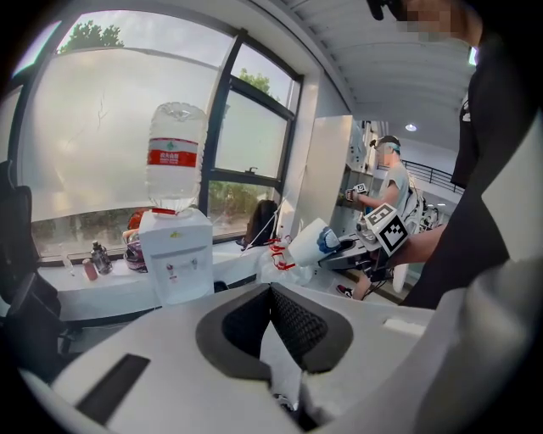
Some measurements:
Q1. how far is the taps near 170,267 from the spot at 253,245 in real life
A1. The direct distance between the spot at 253,245 and the taps near 170,267 works out to 89.4cm.

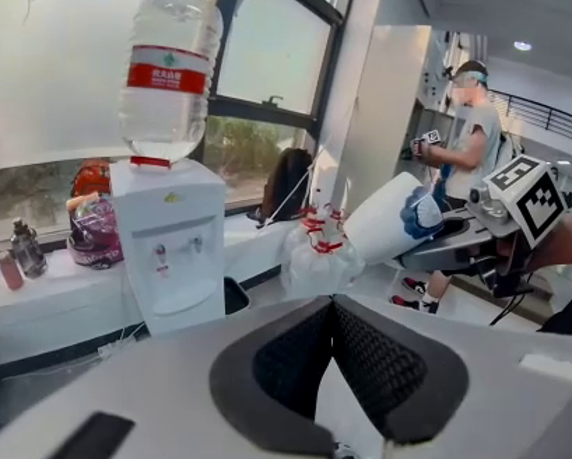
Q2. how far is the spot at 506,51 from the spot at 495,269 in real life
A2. The direct distance between the spot at 495,269 and the spot at 506,51 works out to 731.4cm.

